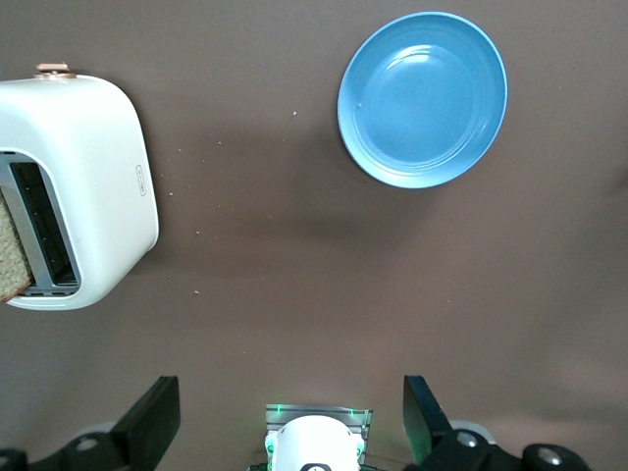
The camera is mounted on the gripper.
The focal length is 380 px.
### To line the hand up with the bread slice @ (11,250), how far left or right, and how far up or down?
a: left by 11.3 in / up by 1.3 in b: right by 11.3 in / up by 1.3 in c: left by 11.3 in / down by 1.3 in d: right by 11.3 in / down by 1.3 in
a

### From the fingertips, how far forward (along the gripper axis) is the bread slice @ (11,250)?
a: 8.0 in b: 3.9 in
a

